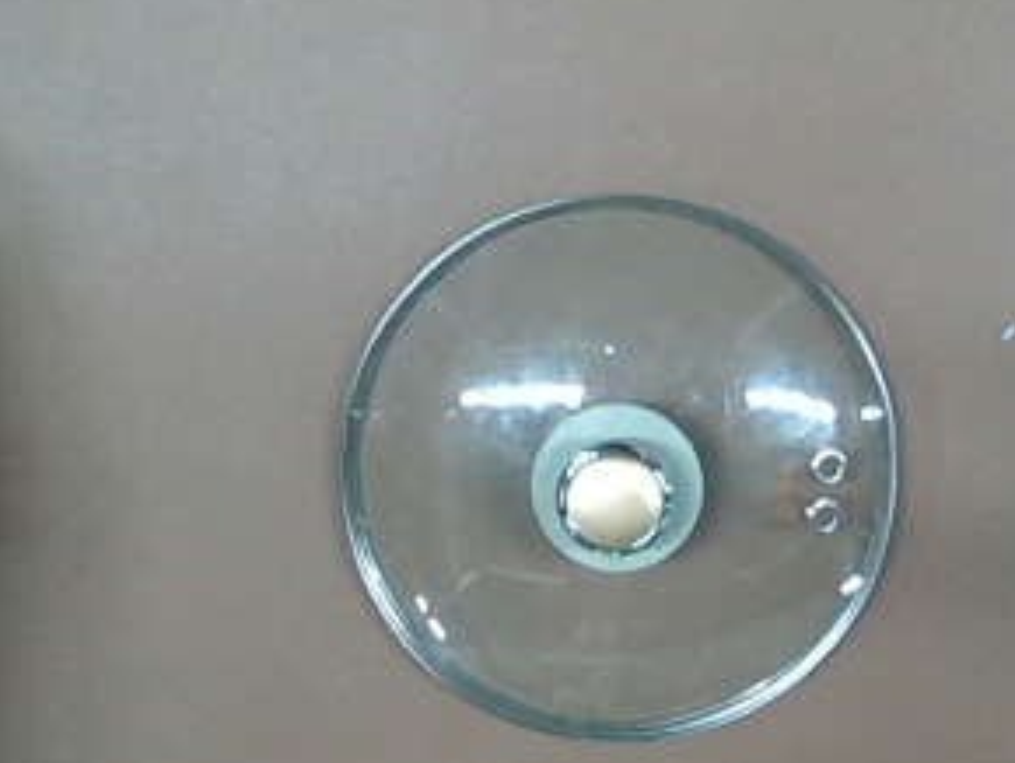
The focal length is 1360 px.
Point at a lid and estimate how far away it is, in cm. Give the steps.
Pixel: (621, 428)
Edges: (344, 467), (894, 467)
Apparent span = 894 - 344 = 550 px
Real span ≈ 23.9 cm
Depth = focal length · real span / apparent span = 1360 · 23.9 / 550 = 59.1 cm
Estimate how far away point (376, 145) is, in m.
0.58
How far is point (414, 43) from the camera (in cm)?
57.4
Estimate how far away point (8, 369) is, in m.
0.59
